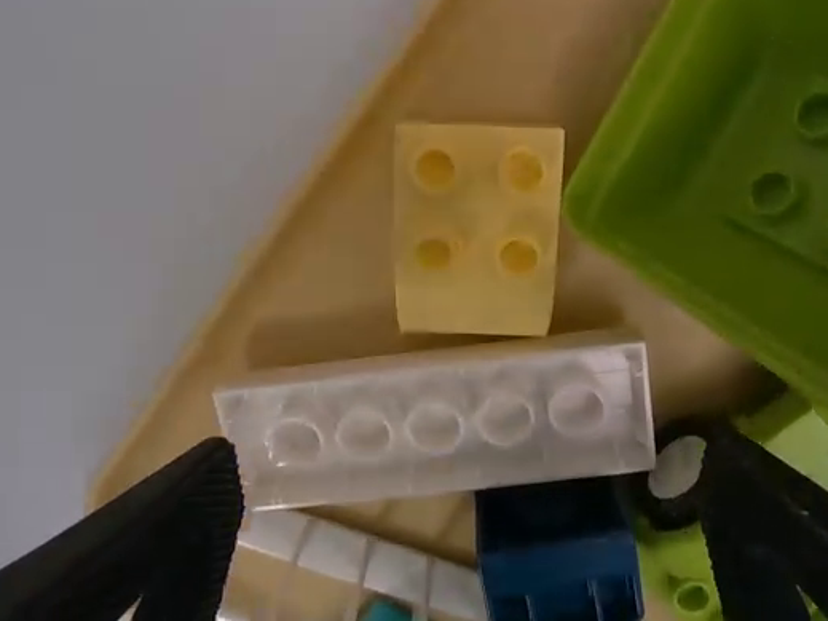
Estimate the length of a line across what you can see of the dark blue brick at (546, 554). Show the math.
Actual size ≈ 3.3 cm
Edge pixels: (477, 561), (637, 547)
Size in the image = √((637 − 477)² + (561 − 547)²) = 161 px
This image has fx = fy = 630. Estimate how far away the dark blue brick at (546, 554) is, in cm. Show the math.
Depth = focal length × actual size ÷ size in the image = 630 × 3.3 ÷ 161 = 12.9 cm
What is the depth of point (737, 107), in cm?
12.2
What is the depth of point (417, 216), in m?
0.131
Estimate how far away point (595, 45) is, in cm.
13.5
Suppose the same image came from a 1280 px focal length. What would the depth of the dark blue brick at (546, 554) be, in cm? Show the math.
Depth = focal length × actual size ÷ size in the image = 1280 × 3.3 ÷ 161 = 26.2 cm
